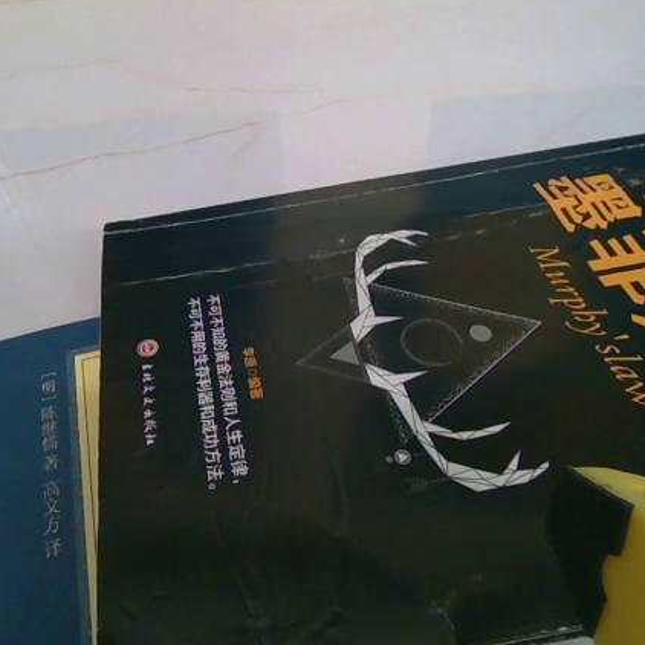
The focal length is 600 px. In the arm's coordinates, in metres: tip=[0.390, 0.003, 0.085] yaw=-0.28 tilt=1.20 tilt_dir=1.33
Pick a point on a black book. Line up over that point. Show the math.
Black book: at (395, 401)
Spot straight below the gripper: (275, 586)
Offset right in the image ≈ 0.032 m
Offset up in the image ≈ 0.043 m
Image right, in the arm's axes = (cos(yaw), sin(yaw)) = (cos(-0.28), sin(-0.28)) = (0.961, -0.276)
Image up, in the arm's axes = (-sin(yaw), cos(yaw)) = (0.276, 0.961)
Move = offset right · image right + offset up · image up = 0.032 · (0.961, -0.276) + 0.043 · (0.276, 0.961) = (0.043, 0.032) m
Target = tip + move = (0.390, 0.003) + (0.043, 0.032) = (0.433, 0.035) m
Distance to move = √(0.043² + 0.032²) = 0.054 m
Lined up before the move (within 0.02 m)? 0.054 ≥ 0.02, so no
